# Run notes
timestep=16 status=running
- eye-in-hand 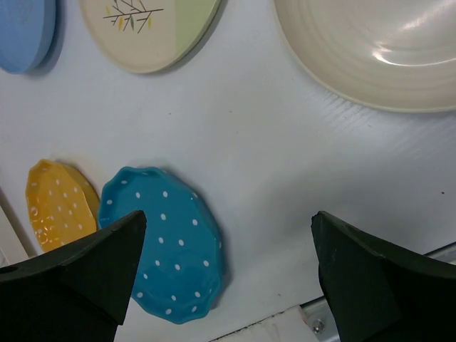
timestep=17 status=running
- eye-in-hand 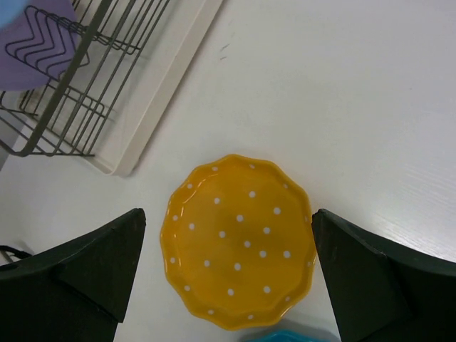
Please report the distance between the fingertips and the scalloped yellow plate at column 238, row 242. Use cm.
about 19.1 centimeters

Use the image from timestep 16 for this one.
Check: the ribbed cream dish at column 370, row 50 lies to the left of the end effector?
no

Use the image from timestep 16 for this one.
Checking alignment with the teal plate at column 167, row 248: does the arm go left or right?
left

